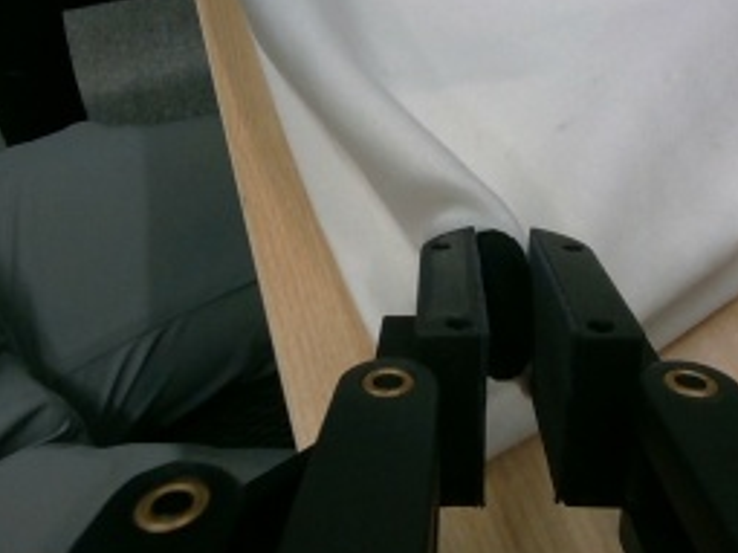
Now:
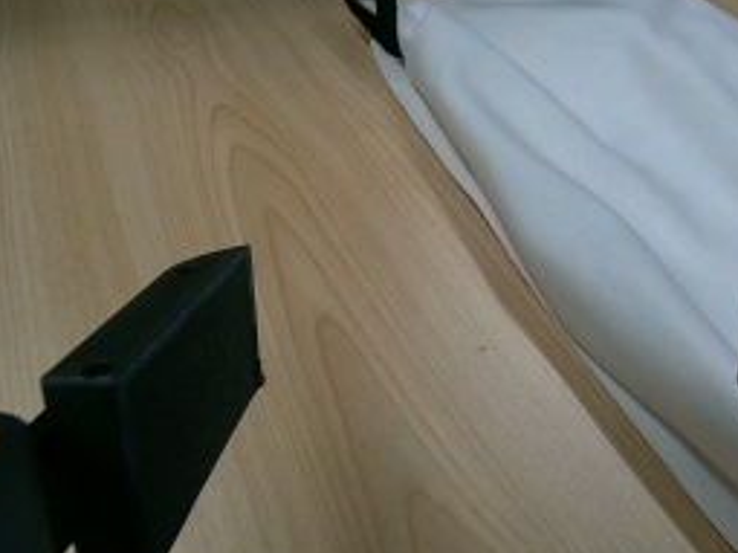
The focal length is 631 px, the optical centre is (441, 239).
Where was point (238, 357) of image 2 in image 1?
on the gripper
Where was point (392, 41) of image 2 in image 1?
out of view
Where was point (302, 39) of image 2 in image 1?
out of view
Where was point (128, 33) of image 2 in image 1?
out of view
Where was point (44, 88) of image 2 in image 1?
out of view
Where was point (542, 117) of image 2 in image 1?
out of view
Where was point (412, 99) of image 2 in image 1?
out of view
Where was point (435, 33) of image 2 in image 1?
out of view
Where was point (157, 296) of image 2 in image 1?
on the gripper
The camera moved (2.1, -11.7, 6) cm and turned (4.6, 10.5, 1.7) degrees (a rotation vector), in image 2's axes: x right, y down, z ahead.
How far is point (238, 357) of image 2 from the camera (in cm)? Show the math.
Match in image 1: it moves with the camera, so can't triangulate
Estimated depth: about 9.0 cm
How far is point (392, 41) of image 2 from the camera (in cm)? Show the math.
Match in image 1: out of view, so can't triangulate
Estimated depth: about 27.4 cm
